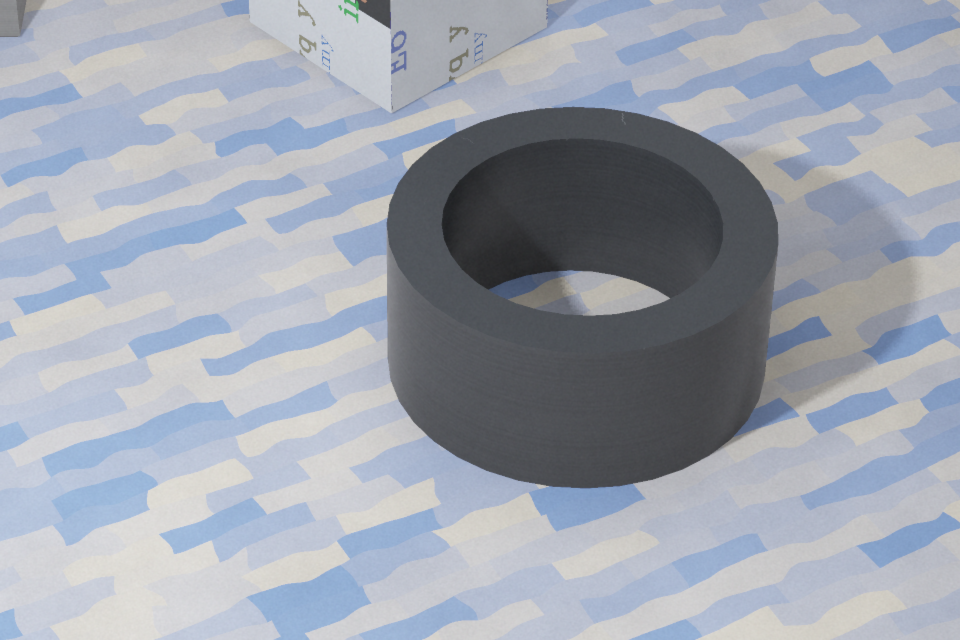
From the lens, the surface at (696,205) is about 81.0 cm away.
From the lens, the surface at (880,45) is about 93.7 cm away.
From the lens, the surface at (674,16) is about 94.7 cm away.
From the lens, the surface at (344,11) is about 89.8 cm away.
From the lens, the surface at (618,379) is about 75.6 cm away.
